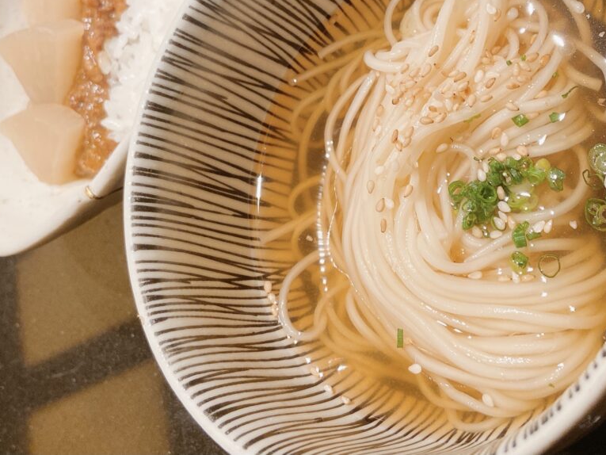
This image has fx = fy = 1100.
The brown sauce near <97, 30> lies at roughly twelve inches from the camera.
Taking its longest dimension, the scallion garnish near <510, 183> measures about one inch.
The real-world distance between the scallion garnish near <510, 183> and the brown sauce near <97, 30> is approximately five inches.
